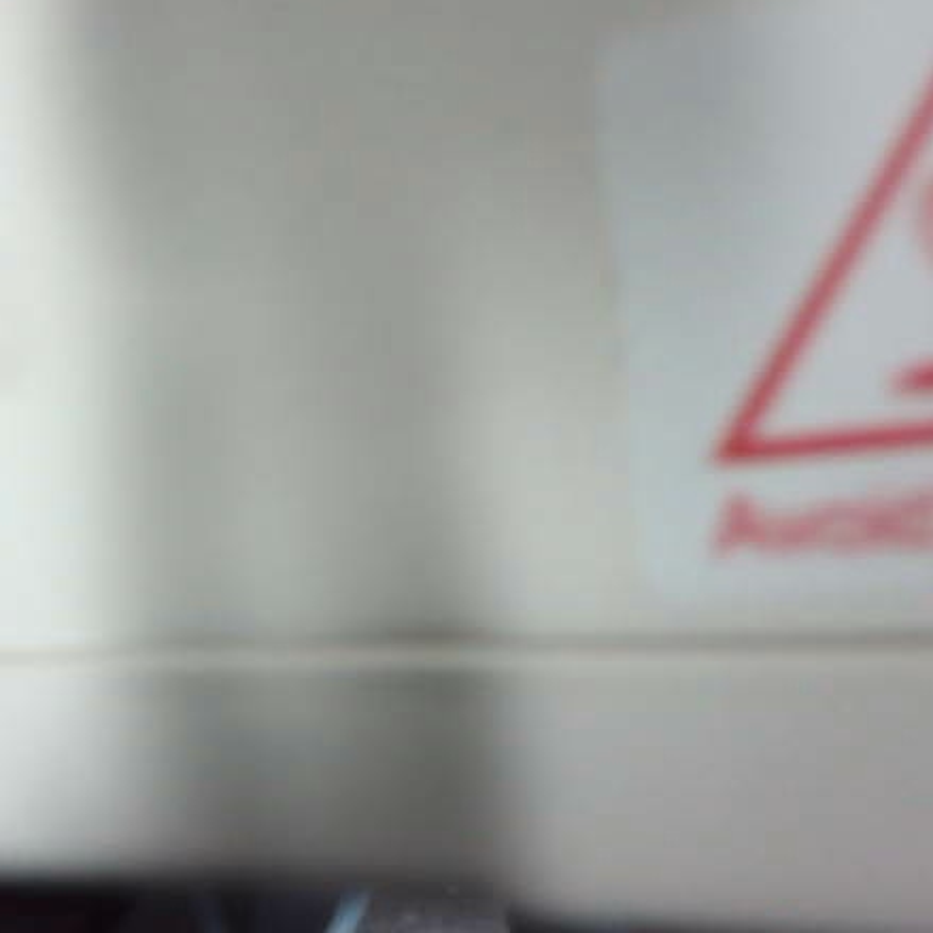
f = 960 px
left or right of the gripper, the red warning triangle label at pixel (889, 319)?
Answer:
right
